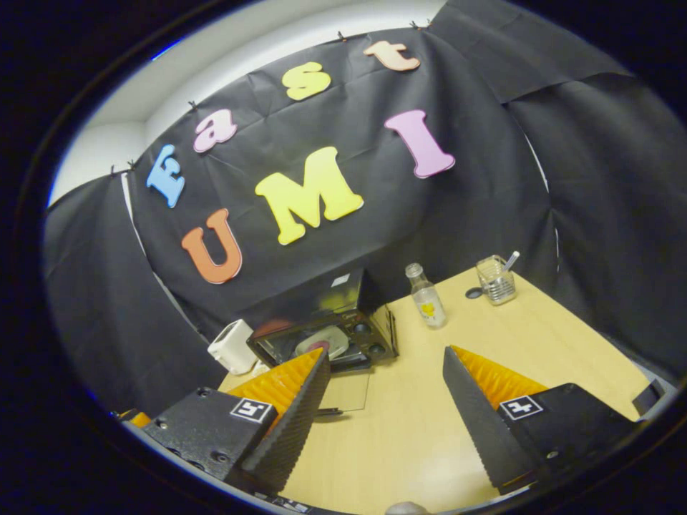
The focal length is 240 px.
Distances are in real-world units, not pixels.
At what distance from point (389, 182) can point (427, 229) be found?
0.799 feet

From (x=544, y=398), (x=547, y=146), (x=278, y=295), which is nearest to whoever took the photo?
(x=544, y=398)

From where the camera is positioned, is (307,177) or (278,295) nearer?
(307,177)

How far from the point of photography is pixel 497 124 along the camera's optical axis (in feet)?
2.018

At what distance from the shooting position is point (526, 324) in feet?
1.190

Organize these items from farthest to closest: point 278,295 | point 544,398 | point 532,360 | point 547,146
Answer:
point 278,295 → point 547,146 → point 532,360 → point 544,398

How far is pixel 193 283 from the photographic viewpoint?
107.4 cm

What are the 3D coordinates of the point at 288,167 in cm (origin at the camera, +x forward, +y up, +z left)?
(86.1, 41.4, 23.7)

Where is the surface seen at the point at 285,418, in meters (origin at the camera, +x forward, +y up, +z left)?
(0.071, -0.074, 0.028)

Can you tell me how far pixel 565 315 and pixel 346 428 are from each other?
1.762ft

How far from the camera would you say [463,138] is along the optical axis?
68.0 cm

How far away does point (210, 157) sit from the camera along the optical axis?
89.2 centimetres

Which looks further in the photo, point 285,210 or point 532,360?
point 285,210

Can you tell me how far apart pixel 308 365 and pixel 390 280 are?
2.534 feet

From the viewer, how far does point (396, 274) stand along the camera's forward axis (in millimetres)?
859

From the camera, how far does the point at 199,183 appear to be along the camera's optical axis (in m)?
0.929

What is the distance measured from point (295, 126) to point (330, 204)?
436 millimetres

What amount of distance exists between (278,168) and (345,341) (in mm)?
784

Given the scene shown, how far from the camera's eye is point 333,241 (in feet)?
2.914

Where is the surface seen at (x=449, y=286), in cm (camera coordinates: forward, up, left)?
(71.7, -11.3, -36.0)

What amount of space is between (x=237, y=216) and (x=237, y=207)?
4.7 cm

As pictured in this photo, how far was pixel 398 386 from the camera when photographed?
1.322ft

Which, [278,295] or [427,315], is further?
[278,295]
